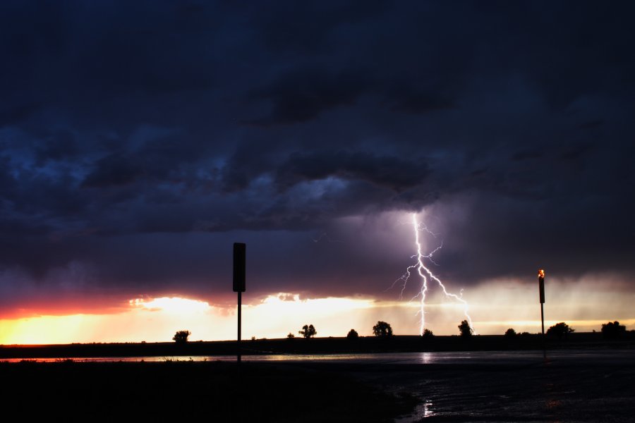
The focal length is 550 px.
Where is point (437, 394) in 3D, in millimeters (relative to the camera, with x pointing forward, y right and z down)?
(18812, 4084, 6253)

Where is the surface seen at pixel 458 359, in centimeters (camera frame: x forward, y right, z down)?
(3953, 1015, 1066)

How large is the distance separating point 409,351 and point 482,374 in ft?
135

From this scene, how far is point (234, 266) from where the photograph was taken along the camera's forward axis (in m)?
20.4

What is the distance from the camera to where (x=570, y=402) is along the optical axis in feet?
48.6

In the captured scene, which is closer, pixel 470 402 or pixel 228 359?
pixel 470 402

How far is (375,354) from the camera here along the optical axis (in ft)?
193

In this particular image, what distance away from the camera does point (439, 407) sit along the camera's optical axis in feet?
51.4

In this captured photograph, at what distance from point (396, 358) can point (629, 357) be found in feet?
56.9

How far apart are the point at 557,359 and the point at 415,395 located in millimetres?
20127

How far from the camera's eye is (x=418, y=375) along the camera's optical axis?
2716cm

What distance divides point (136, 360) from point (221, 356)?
16.2 m

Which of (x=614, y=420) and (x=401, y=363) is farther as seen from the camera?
(x=401, y=363)

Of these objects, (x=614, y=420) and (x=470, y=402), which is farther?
(x=470, y=402)

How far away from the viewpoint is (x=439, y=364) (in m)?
35.1

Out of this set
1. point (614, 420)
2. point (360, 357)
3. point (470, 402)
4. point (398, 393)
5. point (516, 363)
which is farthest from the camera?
point (360, 357)

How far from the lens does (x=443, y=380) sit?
77.9 feet

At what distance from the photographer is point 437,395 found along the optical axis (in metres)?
18.4

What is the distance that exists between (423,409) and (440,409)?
46cm

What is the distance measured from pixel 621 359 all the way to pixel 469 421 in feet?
84.5

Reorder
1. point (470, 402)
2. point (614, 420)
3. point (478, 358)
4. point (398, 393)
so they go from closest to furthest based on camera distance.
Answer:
point (614, 420), point (470, 402), point (398, 393), point (478, 358)

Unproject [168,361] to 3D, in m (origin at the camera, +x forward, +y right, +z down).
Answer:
(34.31, -9.29, 9.34)

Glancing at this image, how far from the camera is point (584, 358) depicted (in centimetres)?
3506
